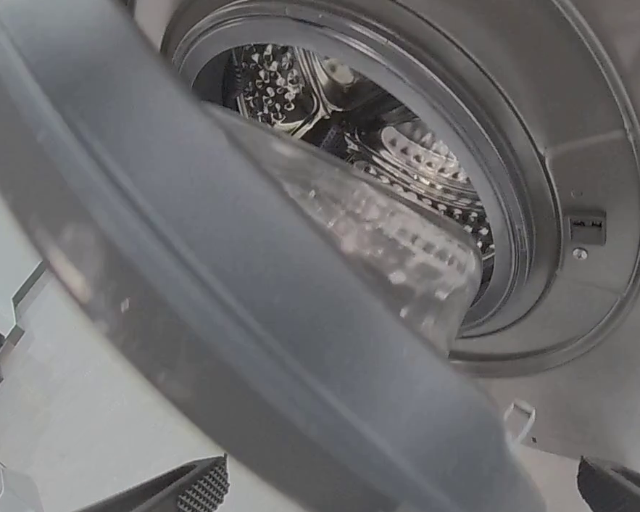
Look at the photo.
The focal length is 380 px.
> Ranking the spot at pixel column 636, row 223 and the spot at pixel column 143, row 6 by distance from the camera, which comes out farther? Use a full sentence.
Measured from the camera, the farther of the spot at pixel column 636, row 223 and the spot at pixel column 143, row 6 is the spot at pixel column 143, row 6.
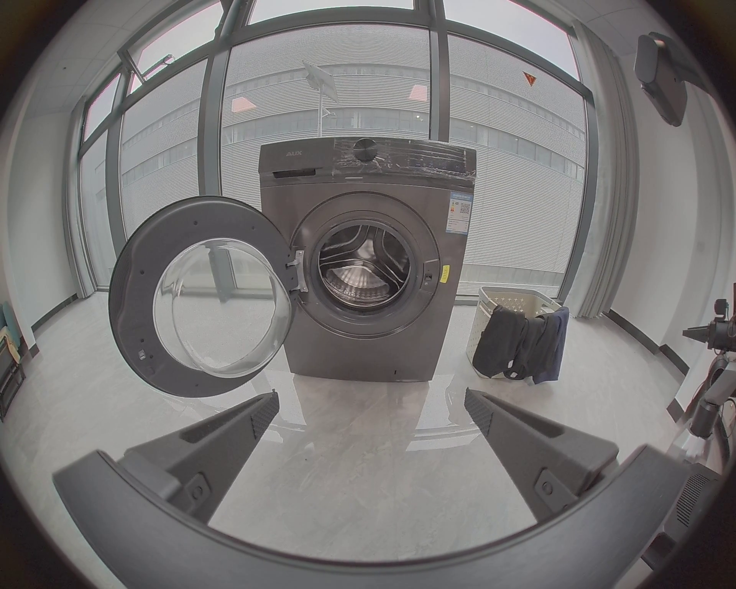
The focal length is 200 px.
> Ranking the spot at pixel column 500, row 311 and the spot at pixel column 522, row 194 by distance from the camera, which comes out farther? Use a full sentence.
Measured from the camera, the farther of the spot at pixel column 500, row 311 and the spot at pixel column 522, row 194 is the spot at pixel column 522, row 194.
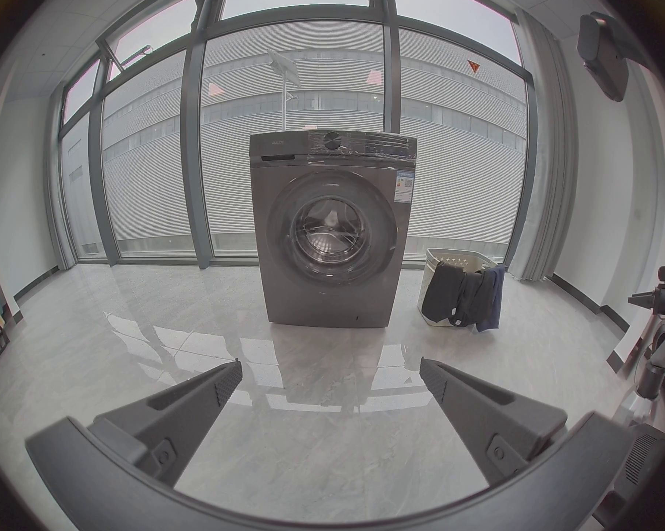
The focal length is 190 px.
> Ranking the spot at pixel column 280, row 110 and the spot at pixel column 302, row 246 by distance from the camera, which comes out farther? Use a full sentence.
Measured from the camera, the farther of the spot at pixel column 280, row 110 and the spot at pixel column 302, row 246 is the spot at pixel column 280, row 110.
